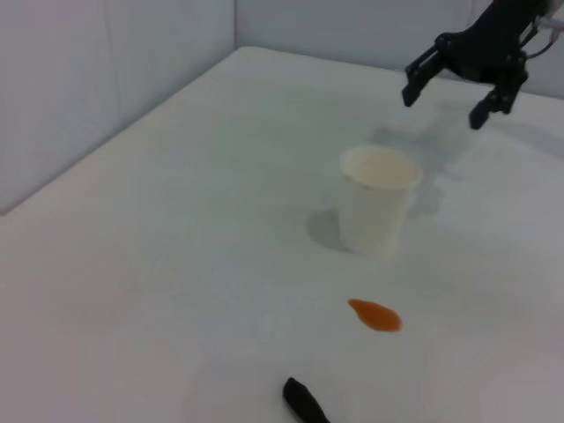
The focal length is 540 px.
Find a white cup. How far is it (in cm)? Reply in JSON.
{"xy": [365, 215], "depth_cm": 45.3}
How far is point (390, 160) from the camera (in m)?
0.48
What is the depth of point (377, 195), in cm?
43.4
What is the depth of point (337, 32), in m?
0.93
